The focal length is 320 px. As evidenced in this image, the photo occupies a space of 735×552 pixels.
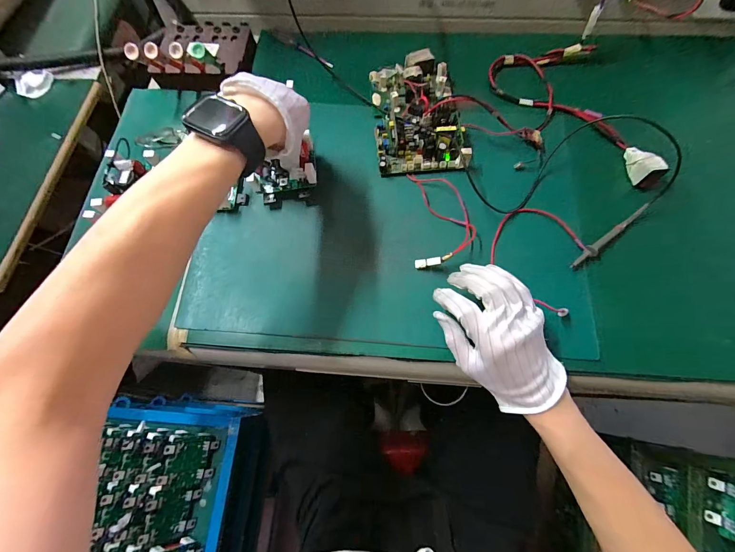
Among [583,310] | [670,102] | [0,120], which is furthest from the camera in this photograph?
[670,102]

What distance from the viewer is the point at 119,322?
19.9 centimetres

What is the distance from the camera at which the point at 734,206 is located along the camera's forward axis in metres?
0.558

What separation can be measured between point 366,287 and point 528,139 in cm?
31.3

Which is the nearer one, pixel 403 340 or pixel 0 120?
pixel 403 340

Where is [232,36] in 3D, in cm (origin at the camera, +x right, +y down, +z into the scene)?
(-22.3, -39.4, 52.3)

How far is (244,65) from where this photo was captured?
0.500m

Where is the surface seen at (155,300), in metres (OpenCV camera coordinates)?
(-0.152, 0.017, 0.227)

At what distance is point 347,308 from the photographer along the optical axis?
39.1cm

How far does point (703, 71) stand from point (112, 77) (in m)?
1.071

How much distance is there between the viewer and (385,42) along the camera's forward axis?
0.539m

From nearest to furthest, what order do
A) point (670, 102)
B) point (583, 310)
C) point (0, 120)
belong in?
1. point (583, 310)
2. point (0, 120)
3. point (670, 102)

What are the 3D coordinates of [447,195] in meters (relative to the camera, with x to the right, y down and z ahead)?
(0.106, -0.107, 0.424)

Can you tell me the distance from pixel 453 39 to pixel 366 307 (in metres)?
0.484

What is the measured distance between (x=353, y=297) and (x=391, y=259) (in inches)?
2.68

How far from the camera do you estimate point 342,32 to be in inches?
21.58

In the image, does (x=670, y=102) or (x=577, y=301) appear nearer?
(x=577, y=301)

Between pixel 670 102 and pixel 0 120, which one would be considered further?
pixel 670 102

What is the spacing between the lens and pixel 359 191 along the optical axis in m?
0.438

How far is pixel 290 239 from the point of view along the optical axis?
1.361 ft

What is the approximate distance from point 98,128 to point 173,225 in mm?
560

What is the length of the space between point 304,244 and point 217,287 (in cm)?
11.9

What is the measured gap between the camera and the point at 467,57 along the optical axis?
0.525m
